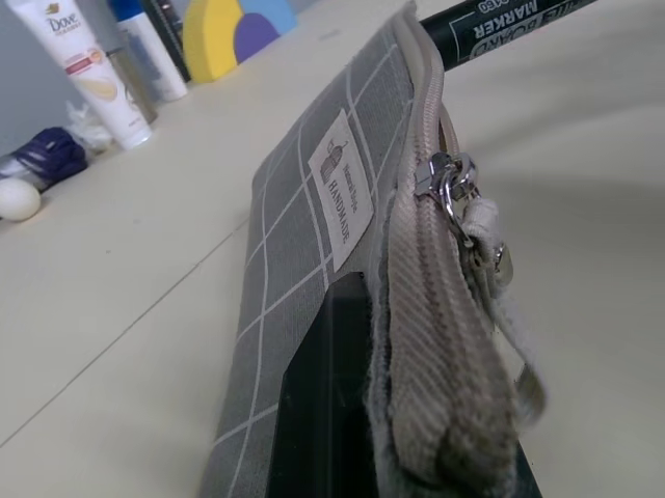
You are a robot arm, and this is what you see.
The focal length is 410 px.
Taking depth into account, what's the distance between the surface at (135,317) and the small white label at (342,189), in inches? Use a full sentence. A straight line from the surface at (135,317) to the small white label at (342,189) would be 5.6 in long.
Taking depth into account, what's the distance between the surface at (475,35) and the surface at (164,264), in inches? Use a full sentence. A straight line from the surface at (475,35) to the surface at (164,264) would be 7.8 in long.
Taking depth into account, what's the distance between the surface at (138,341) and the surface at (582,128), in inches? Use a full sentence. A straight line from the surface at (138,341) to the surface at (582,128) would be 9.4 in long.
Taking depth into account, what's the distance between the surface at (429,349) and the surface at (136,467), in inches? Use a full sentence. A straight line from the surface at (429,349) to the surface at (136,467) would be 5.2 in long.
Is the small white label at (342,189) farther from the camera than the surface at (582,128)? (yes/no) no
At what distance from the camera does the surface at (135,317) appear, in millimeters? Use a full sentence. From the viewpoint of this photo, the surface at (135,317) is 211 mm away.
